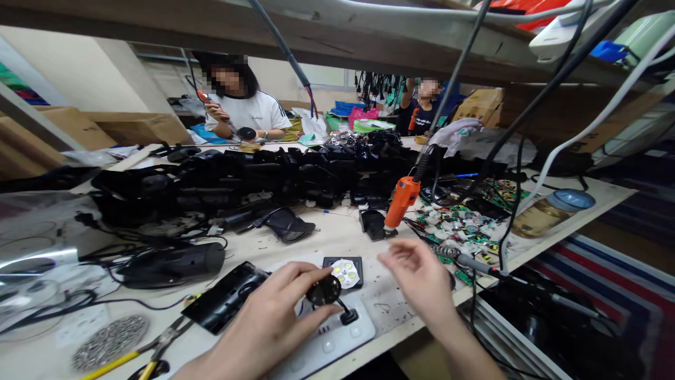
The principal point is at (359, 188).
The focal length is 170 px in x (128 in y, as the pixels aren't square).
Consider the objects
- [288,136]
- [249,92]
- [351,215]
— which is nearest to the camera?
[351,215]

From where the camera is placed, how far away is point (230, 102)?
92.9 centimetres

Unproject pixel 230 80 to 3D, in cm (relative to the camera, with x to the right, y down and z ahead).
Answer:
(-70.8, -78.6, 92.0)

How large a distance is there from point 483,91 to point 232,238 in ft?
5.980

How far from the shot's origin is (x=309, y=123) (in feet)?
8.695

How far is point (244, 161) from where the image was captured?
0.645 meters

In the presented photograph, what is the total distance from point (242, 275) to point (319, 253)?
15.2 cm

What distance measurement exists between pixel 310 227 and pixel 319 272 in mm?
218

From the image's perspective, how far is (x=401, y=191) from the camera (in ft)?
0.947

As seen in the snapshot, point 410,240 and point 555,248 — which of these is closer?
point 410,240

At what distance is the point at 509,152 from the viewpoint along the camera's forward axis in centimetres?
85.1

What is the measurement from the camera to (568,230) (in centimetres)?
54.8

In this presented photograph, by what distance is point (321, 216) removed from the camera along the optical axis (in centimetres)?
50.5

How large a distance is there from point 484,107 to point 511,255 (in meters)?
1.413

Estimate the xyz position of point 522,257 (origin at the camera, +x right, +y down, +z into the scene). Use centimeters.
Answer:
(41.2, 23.3, 42.2)

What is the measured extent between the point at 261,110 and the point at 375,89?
0.713 m

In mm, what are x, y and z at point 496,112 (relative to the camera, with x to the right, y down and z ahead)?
(977, -711, 1186)

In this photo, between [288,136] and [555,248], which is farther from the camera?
[288,136]

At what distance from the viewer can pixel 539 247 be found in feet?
1.528

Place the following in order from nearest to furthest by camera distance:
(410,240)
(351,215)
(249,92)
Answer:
(410,240) → (351,215) → (249,92)

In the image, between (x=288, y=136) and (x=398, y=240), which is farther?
(x=288, y=136)

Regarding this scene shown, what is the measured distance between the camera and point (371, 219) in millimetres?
471

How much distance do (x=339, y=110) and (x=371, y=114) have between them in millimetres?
687
